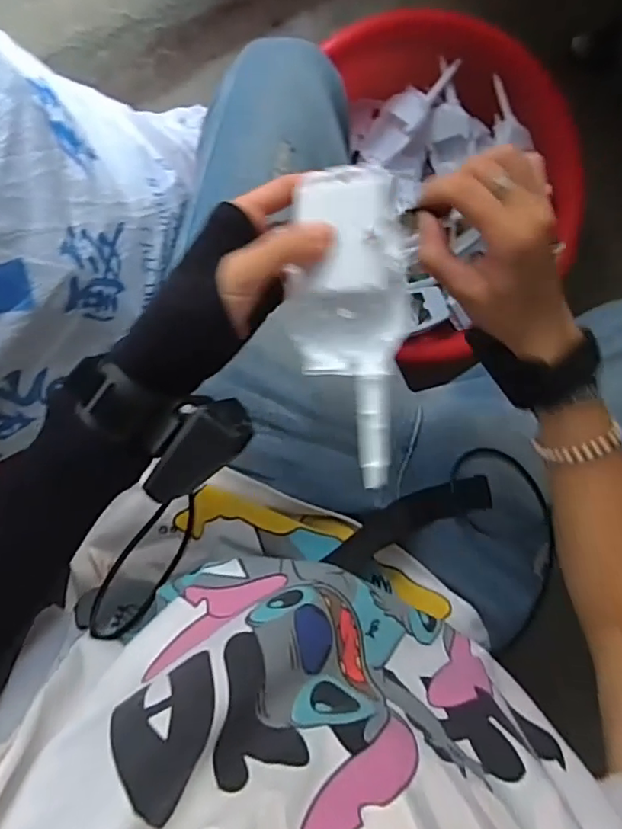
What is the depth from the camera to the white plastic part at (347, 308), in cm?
30.4
